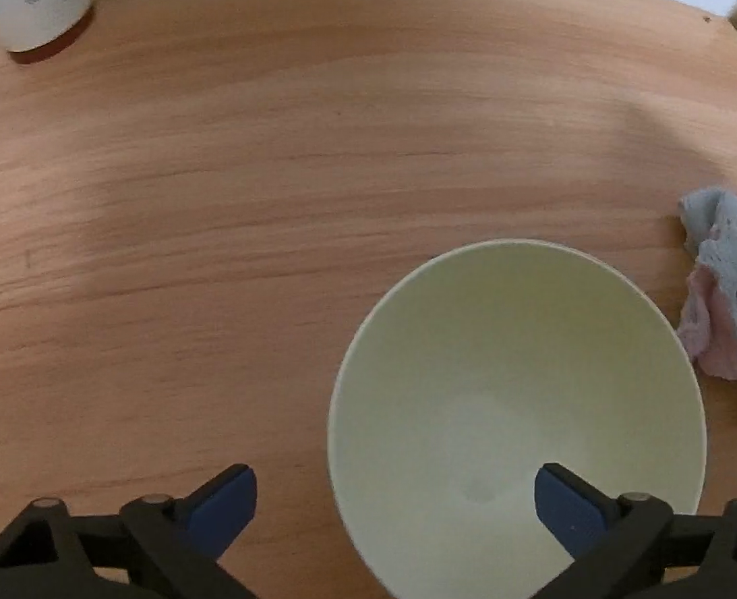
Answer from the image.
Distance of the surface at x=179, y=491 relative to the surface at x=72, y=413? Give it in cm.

roughly 5.5 cm

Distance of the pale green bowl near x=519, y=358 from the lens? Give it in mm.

Depth: 156 mm.

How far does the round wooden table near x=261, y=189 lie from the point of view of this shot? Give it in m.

It's about 0.208 m away.

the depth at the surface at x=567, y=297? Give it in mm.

Its depth is about 145 mm.

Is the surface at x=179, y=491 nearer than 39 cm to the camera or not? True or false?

True.

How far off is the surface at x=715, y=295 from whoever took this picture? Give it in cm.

Roughly 17.3 cm.

